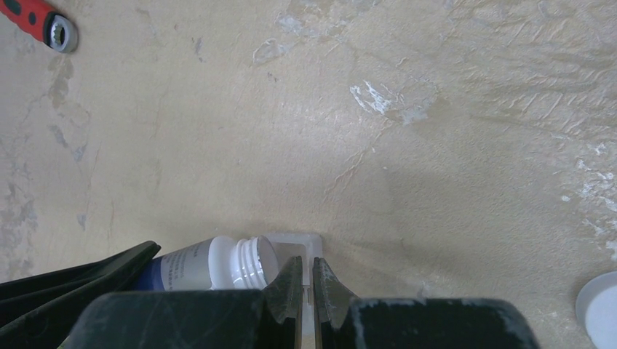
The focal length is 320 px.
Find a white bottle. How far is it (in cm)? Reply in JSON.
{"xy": [223, 263], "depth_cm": 16.3}
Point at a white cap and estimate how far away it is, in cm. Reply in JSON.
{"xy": [596, 299], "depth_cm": 13.1}
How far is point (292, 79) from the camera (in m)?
0.199
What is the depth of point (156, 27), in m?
0.249
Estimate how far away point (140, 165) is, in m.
0.275
